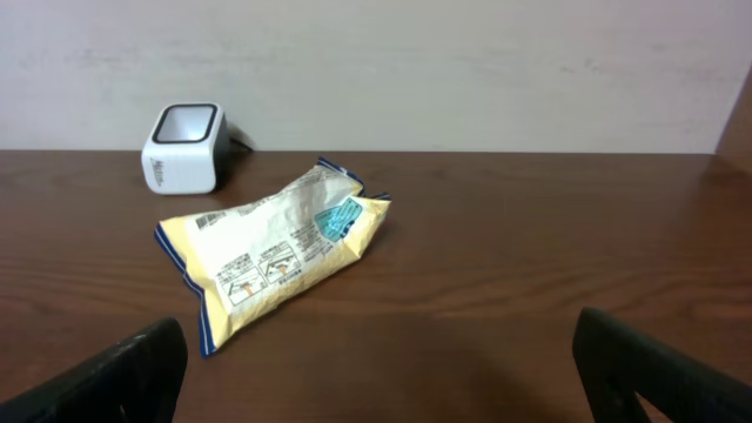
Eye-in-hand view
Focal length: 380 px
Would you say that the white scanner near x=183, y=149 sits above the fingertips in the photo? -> Yes.
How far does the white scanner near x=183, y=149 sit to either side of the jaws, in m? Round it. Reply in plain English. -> To line the gripper up with the white scanner near x=183, y=149, it needs to move 0.23 m left.
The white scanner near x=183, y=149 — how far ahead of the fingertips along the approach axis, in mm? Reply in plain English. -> The fingertips would draw level with the white scanner near x=183, y=149 after a forward move of 378 mm.
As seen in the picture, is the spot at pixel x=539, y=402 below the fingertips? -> Yes.
